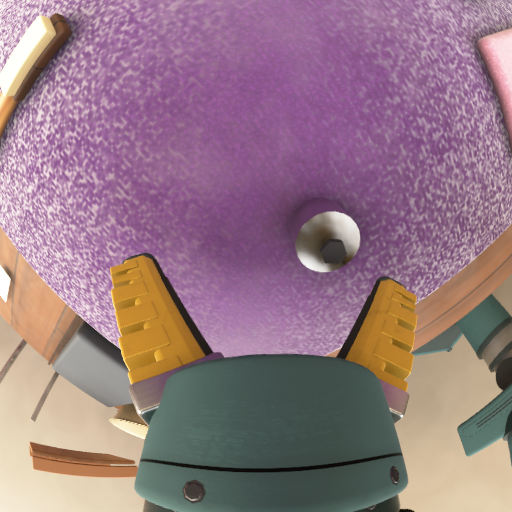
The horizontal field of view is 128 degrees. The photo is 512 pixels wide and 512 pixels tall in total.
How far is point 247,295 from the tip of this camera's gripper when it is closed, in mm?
55

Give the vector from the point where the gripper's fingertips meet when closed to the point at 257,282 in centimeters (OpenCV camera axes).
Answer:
(-0.5, 0.1, 4.6)

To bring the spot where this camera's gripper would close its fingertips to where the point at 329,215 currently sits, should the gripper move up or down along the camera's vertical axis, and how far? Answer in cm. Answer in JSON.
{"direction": "up", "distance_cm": 3.8}

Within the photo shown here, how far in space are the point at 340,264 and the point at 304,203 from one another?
1.61 inches

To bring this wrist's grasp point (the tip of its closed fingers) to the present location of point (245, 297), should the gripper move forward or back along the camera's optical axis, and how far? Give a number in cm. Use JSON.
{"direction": "forward", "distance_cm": 5.3}

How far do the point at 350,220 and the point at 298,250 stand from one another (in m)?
0.03

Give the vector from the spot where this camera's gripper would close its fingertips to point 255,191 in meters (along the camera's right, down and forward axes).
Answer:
(-0.006, -0.055, 0.013)

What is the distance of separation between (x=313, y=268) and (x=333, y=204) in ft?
0.12

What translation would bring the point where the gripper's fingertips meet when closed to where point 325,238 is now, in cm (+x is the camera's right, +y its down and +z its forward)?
(3.0, -2.7, -0.1)

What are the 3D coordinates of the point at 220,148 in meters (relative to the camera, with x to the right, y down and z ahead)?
(-0.020, -0.060, 0.117)

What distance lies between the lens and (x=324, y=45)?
0.08 meters

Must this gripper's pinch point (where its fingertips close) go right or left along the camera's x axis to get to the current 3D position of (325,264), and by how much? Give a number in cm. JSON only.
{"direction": "right", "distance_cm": 3.3}

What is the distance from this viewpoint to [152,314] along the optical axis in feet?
0.23

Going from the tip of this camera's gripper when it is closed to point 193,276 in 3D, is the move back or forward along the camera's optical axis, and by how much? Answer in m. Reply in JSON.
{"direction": "forward", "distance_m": 0.044}

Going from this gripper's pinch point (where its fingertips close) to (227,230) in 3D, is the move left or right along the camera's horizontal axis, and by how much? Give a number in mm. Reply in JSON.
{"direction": "left", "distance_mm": 24}

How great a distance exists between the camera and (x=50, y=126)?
10.0cm

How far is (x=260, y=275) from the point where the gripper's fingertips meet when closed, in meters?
0.04

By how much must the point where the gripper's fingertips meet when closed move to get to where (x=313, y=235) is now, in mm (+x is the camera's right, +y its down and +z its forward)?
(23, -28, -2)

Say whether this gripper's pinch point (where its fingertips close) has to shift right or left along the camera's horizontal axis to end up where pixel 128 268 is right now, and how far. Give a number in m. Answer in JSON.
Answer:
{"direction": "left", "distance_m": 0.062}

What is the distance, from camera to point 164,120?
0.11 metres
